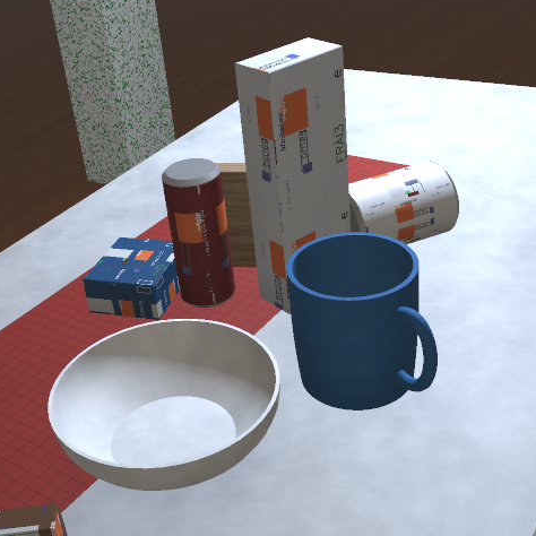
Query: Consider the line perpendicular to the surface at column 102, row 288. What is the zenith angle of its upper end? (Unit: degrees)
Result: 90
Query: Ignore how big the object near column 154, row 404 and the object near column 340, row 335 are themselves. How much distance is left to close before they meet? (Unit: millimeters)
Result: 26
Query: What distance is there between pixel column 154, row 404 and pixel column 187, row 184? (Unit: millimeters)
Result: 191
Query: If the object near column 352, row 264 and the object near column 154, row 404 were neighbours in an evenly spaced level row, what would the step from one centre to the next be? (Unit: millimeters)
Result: 161
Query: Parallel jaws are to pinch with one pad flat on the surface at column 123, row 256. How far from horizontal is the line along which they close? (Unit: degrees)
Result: 90
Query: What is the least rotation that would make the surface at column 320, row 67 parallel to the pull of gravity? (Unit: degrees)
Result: 0
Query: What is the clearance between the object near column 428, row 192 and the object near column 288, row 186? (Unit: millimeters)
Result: 17
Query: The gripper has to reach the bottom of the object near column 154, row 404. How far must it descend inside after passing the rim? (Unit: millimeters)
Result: 50
